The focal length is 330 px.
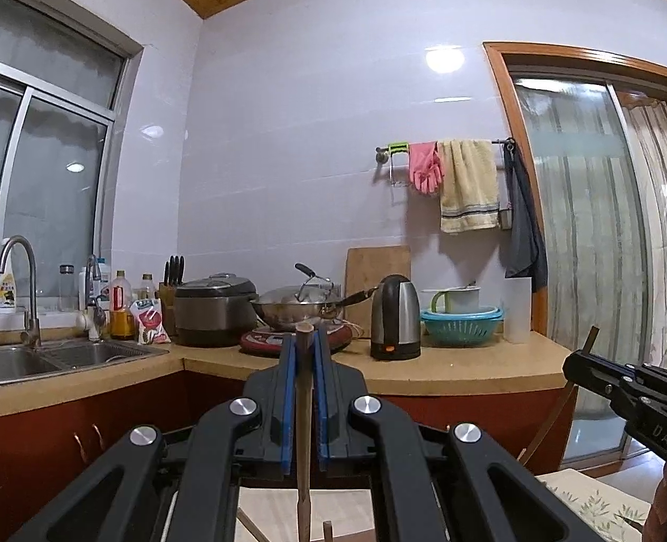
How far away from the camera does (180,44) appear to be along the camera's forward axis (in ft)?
4.969

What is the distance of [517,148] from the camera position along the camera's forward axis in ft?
3.471

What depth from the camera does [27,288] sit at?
0.798 m

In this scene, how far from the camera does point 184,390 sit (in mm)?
884

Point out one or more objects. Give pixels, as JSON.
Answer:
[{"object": "glass door", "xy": [587, 249]}, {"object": "floral cloth", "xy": [597, 503]}, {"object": "wooden chopstick", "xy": [303, 445]}]

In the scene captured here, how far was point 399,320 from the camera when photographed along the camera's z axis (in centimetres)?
85.4

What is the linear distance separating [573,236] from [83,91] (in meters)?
2.594

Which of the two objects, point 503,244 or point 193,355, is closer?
point 193,355

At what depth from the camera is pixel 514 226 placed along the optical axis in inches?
41.05

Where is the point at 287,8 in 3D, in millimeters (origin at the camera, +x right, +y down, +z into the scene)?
(-238, -1590, 1471)

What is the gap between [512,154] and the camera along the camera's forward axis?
1064mm

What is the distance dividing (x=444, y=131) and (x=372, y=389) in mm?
1066

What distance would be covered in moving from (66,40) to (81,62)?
17.4 cm

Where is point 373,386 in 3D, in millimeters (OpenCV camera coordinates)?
(94, 264, 705)

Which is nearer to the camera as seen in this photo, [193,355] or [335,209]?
[193,355]

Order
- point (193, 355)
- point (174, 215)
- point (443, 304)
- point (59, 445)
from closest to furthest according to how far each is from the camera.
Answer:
point (59, 445) → point (193, 355) → point (443, 304) → point (174, 215)

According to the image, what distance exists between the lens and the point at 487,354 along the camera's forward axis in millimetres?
826

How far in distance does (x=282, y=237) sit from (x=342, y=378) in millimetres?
1360
